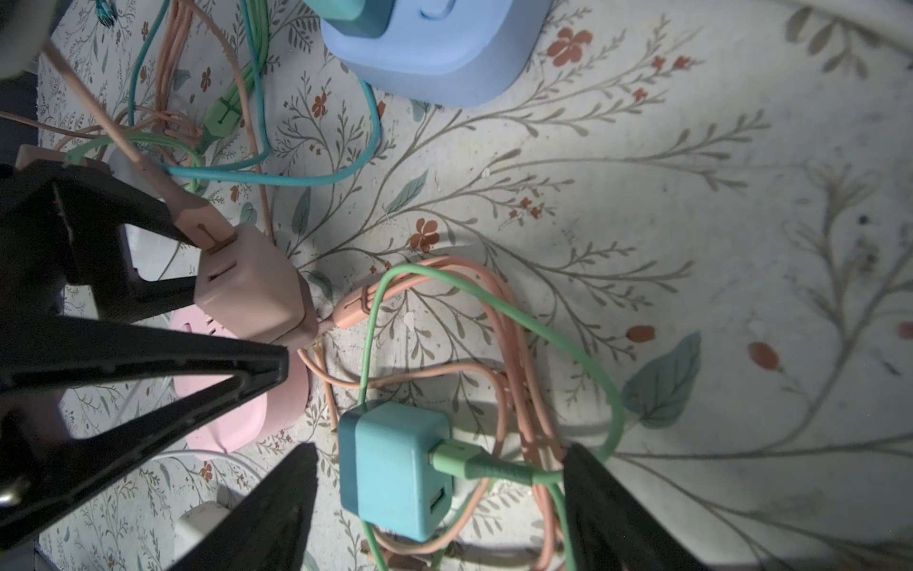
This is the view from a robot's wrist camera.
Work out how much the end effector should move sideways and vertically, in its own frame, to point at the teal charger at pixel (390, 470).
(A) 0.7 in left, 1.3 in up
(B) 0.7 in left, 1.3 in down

(B)

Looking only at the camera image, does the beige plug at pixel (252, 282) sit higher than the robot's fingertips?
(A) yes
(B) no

(A)

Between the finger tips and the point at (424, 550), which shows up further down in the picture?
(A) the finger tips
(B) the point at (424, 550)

(B)

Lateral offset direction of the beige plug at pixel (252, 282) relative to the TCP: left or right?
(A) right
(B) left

(B)

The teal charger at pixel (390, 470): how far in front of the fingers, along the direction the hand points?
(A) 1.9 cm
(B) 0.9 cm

(A)

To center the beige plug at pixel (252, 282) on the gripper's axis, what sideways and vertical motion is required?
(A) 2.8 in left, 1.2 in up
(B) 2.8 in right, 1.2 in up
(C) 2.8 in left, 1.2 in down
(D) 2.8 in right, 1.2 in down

(A)

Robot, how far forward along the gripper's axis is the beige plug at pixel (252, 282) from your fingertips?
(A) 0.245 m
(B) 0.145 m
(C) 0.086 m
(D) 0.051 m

(D)

